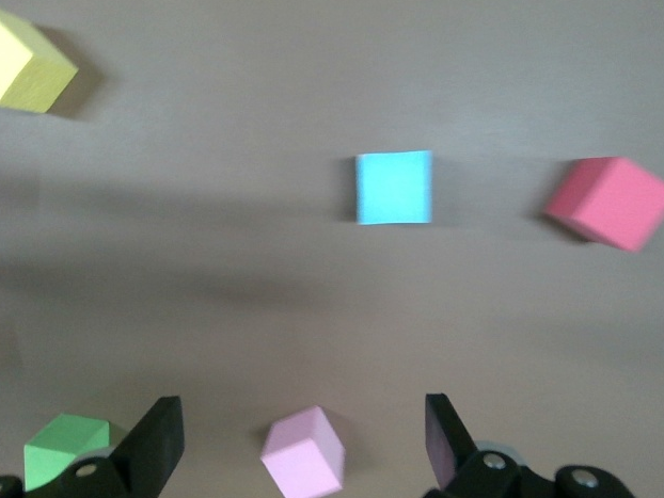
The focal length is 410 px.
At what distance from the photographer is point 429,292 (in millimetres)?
425

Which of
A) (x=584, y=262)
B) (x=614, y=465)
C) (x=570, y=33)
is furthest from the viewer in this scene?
(x=614, y=465)

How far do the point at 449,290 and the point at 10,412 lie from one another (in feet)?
1.756

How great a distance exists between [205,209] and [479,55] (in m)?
0.304

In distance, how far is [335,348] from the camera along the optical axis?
1.459ft

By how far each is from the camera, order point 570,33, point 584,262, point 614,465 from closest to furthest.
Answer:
point 570,33 → point 584,262 → point 614,465

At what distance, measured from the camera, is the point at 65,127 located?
0.419 meters

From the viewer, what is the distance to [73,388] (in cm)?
47.8

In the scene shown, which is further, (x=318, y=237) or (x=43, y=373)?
(x=43, y=373)

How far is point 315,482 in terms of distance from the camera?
1.336 feet

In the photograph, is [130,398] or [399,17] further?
[130,398]

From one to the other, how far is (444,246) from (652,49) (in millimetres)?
253

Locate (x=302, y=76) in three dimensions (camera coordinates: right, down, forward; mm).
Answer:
(-28, -166, 395)

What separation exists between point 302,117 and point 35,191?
29.5cm

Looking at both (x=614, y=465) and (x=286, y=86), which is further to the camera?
(x=614, y=465)

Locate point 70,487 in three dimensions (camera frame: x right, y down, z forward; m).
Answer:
(-0.061, 0.056, 0.096)

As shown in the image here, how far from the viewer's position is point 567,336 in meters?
0.423

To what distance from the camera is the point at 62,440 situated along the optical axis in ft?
1.447

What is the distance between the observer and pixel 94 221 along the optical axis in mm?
437

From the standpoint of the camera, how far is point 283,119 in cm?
40.3

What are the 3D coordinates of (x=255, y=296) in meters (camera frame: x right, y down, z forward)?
(-0.081, 0.051, 0.440)

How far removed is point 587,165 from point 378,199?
0.666 ft

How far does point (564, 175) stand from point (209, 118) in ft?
1.144
